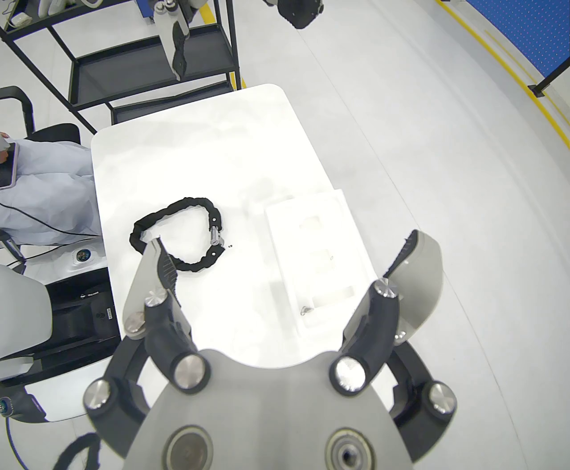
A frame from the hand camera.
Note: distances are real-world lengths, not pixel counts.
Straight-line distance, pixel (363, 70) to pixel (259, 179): one hundred sixty-four centimetres.
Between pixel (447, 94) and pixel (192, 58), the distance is one hundred eighty-seven centimetres.
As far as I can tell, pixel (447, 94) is one hundred fifty-eight centimetres from the camera.
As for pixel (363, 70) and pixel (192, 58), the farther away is pixel (363, 70).
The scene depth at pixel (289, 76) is one hundred fifty-three centimetres.
